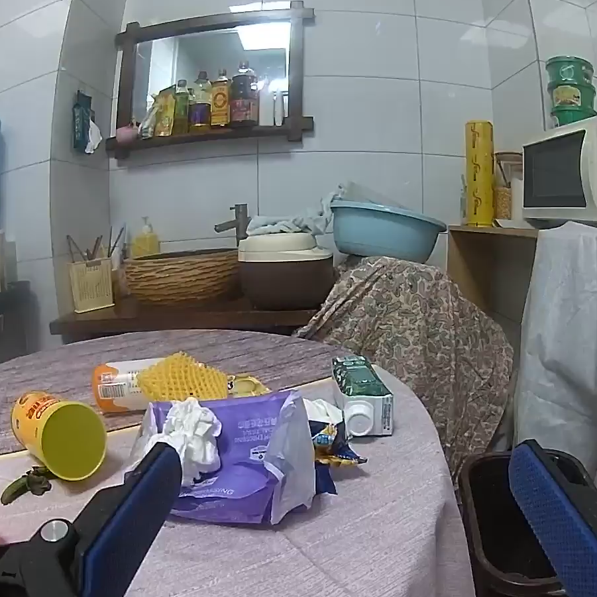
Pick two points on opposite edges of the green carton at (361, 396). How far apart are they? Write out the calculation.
Real size ~ 4.8 cm
Edges: (342, 400), (390, 391)
Size in pixels = sqrt((390 - 342)**2 + (400 - 391)**2) = 49 px
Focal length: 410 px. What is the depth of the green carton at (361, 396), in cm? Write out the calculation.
Depth = focal length * real size / size in pixels = 410 * 4.8 / 49 = 40.2 cm
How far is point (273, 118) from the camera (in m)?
1.24
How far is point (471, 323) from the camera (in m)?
1.07
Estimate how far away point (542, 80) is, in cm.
97.4
